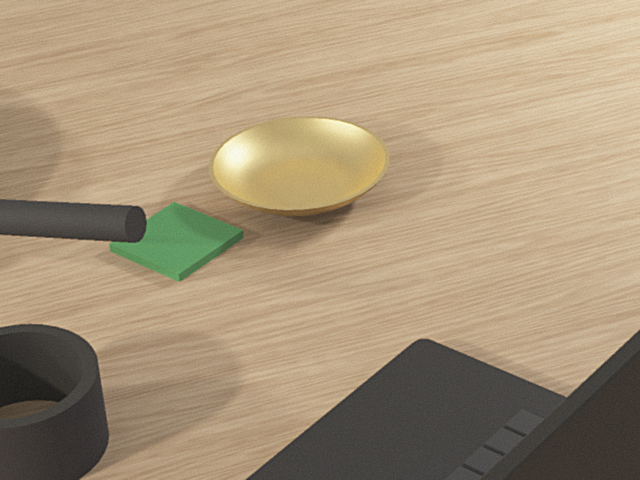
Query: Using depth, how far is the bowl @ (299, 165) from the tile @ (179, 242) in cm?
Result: 11.7 cm.
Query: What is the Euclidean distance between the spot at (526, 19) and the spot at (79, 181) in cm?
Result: 38.0 cm.
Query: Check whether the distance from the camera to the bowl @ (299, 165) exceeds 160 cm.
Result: No.
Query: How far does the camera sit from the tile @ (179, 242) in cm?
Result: 114.3 cm.
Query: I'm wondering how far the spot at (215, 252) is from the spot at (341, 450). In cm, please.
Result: 22.0 cm.
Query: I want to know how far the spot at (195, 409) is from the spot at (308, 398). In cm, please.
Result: 6.3 cm.
